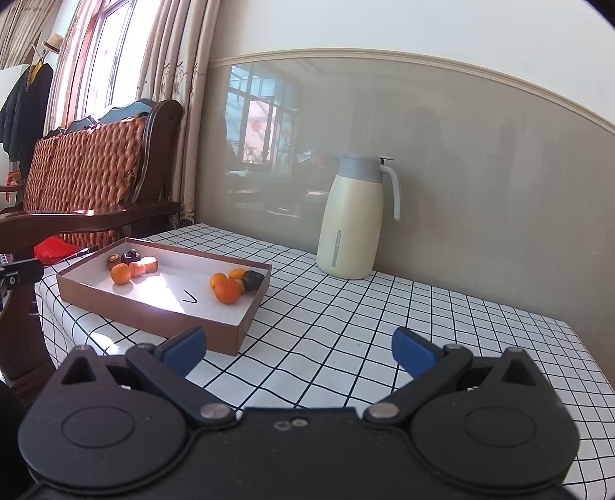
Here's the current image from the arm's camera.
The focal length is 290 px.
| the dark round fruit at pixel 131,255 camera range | 0.502 meters |
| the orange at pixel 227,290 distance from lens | 0.444 meters |
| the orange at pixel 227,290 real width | 0.043 meters |
